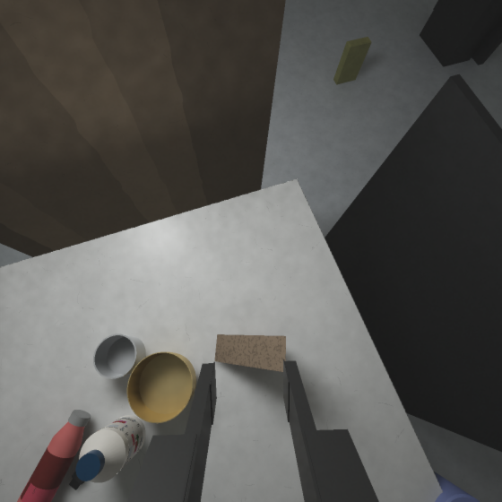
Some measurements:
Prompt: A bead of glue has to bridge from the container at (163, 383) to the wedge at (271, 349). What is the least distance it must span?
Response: 4 cm

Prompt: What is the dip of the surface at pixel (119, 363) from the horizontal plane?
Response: 0°

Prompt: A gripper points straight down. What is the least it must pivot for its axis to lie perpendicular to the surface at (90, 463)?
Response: 0°

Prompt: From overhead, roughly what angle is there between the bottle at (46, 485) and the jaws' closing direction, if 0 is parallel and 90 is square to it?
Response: 66°

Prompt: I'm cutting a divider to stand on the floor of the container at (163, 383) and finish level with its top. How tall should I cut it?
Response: 5 cm

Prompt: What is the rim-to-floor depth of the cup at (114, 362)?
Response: 4 cm

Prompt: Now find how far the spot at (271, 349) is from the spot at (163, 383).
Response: 22 cm

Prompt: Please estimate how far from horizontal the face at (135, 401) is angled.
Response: 88°

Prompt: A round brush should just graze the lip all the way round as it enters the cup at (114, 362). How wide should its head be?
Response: 7 cm

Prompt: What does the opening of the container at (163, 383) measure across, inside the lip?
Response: 10 cm

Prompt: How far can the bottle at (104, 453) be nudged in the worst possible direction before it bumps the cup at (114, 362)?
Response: 6 cm

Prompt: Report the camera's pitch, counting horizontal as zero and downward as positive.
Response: 71°

